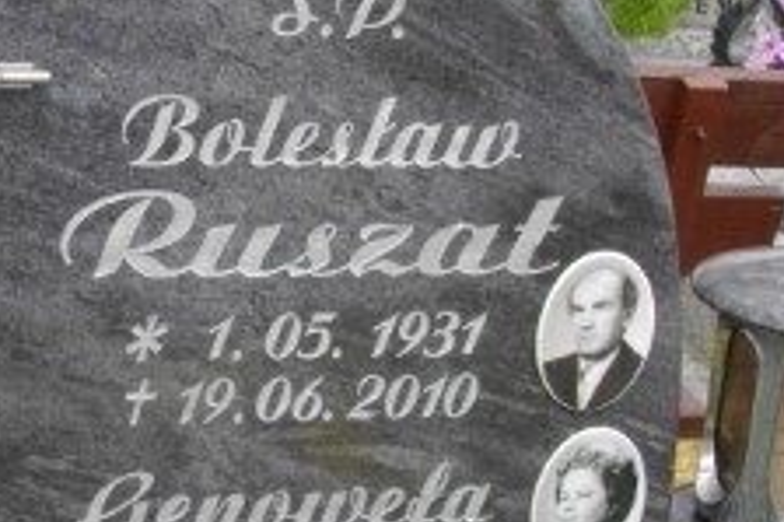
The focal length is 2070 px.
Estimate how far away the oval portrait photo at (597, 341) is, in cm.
150.4
